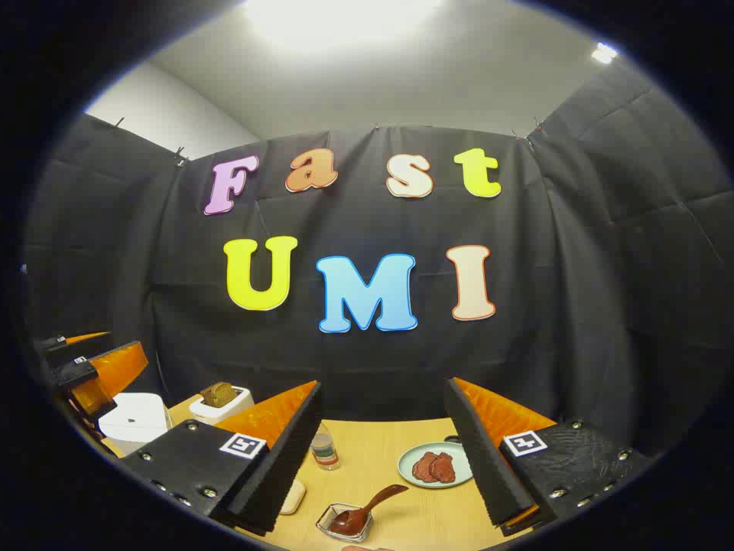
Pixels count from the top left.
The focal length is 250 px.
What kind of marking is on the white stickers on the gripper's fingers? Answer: Each sticker has a black-and-white square fiducial-style marker.
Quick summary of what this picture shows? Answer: A fisheye view past a gripper's open jaws shows a light wooden table with food-like items and kitchenware in front of black curtains with colorful letters spelling "Fast UMI".
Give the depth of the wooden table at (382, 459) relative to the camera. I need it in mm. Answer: The camera sees the wooden table at (382, 459) at a depth of 463 mm.
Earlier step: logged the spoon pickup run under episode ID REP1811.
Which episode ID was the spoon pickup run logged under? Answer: The spoon pickup run was logged under REP1811.
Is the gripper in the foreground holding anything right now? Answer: No, nothing between the jaws
